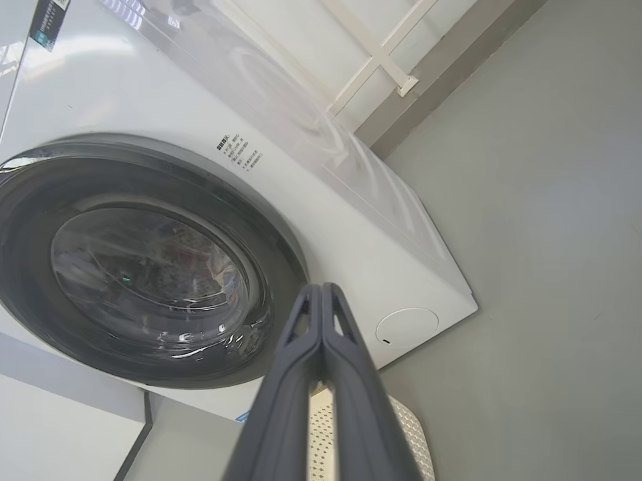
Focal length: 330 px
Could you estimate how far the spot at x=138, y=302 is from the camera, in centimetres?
55.7
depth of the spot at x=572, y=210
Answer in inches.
20.1
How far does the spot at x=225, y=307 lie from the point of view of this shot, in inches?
22.1
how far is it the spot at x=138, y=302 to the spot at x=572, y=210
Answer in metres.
0.729
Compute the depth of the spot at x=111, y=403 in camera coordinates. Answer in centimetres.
143.1
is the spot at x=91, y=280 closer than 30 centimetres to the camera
No
